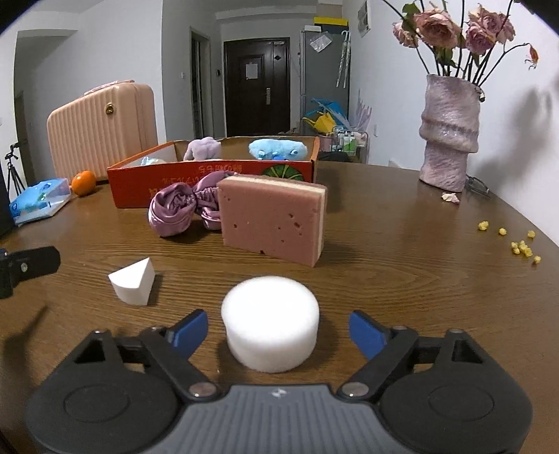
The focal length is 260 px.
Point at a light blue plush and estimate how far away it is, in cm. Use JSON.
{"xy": [262, 148], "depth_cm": 37.1}
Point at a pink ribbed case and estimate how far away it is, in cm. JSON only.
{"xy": [109, 125], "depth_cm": 44.1}
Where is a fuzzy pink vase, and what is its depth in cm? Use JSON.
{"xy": [449, 128], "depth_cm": 38.3}
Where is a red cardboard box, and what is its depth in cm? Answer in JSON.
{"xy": [135, 183], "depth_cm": 34.3}
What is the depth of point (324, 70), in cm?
236.4
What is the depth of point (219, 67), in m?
3.64
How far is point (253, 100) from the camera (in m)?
4.13
